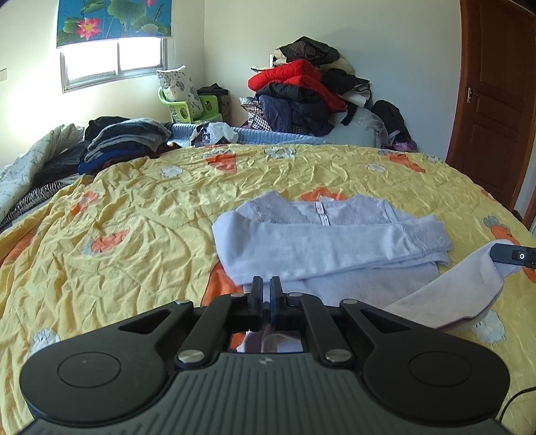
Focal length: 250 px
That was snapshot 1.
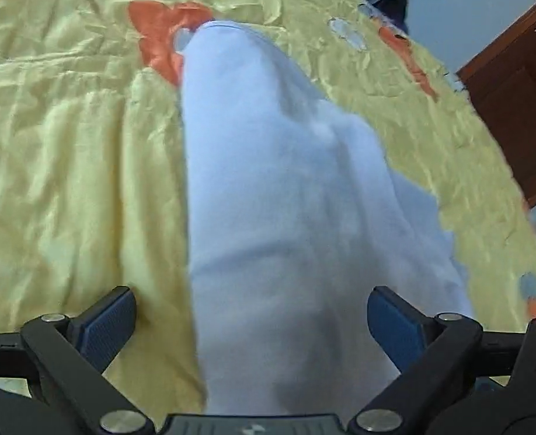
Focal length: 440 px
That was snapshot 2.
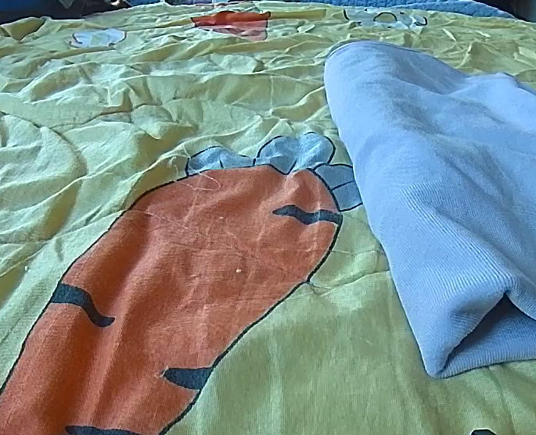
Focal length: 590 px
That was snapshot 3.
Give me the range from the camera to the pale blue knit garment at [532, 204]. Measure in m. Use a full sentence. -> From the lens, the pale blue knit garment at [532, 204] is about 0.2 m away.
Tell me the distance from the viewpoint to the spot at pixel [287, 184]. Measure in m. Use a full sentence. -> By my estimate, the spot at pixel [287, 184] is 0.3 m from the camera.
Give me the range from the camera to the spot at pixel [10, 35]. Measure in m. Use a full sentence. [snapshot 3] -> By my estimate, the spot at pixel [10, 35] is 0.6 m from the camera.
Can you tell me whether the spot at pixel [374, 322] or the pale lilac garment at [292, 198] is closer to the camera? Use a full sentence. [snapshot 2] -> In the depth comparison of the spot at pixel [374, 322] and the pale lilac garment at [292, 198], the closer one is the spot at pixel [374, 322].
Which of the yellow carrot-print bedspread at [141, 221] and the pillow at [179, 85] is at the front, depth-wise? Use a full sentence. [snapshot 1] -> When the yellow carrot-print bedspread at [141, 221] and the pillow at [179, 85] are compared by distance to the camera, the closer is the yellow carrot-print bedspread.
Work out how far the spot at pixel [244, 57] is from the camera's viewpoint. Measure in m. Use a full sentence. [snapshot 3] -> The spot at pixel [244, 57] is at a depth of 0.5 m.
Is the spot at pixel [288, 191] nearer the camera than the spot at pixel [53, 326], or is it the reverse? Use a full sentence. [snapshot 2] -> From the camera's viewpoint, the closer of the spot at pixel [288, 191] and the spot at pixel [53, 326] is the spot at pixel [53, 326].
